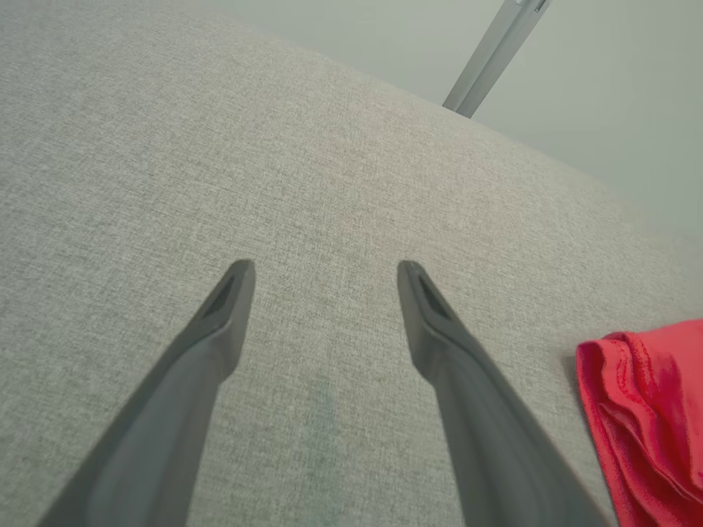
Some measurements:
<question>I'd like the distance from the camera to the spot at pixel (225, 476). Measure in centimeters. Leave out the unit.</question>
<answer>11.3</answer>
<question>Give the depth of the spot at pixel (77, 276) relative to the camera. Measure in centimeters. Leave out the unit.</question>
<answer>12.6</answer>
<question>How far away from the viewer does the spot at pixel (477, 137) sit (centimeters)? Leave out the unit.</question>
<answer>34.5</answer>
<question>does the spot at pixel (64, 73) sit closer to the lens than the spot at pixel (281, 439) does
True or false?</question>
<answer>False</answer>
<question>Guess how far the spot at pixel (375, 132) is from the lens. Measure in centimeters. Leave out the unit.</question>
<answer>27.2</answer>
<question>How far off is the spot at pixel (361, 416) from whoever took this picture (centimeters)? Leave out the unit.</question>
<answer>14.1</answer>
